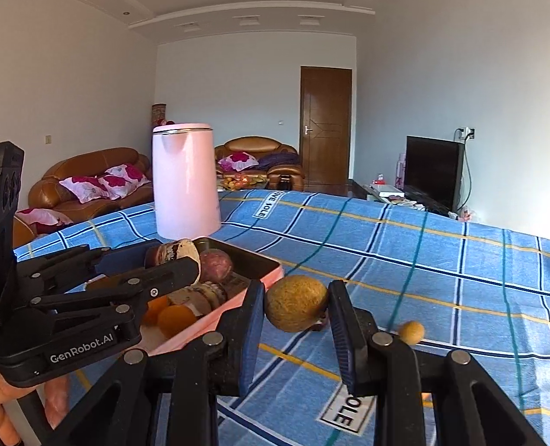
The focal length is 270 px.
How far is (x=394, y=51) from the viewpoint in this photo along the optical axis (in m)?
2.319

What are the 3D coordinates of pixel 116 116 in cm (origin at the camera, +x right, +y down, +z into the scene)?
(-235.1, -153.4, 317.8)

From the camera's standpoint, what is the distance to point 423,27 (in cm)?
161.8

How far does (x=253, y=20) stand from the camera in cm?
327.0

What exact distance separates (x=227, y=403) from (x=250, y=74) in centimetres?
461.8

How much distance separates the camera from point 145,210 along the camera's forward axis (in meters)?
0.564

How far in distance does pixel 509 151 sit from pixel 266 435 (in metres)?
1.609

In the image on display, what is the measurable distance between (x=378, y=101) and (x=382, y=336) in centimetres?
361.9

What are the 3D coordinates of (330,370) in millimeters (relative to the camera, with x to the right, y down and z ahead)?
(48, 131, 206)

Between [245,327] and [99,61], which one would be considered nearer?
[245,327]

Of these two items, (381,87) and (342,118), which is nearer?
(381,87)

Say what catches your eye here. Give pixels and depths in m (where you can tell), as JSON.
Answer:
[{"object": "brown fuzzy round fruit", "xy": [296, 303], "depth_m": 0.106}, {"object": "tray", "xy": [273, 267]}]

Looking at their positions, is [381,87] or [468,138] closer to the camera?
[468,138]

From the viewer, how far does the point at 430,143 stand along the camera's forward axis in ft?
5.233

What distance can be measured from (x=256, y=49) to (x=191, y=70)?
1175 millimetres

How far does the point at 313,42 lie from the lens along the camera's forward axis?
12.271 feet

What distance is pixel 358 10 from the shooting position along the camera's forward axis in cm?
269.2

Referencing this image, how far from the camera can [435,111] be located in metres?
1.730
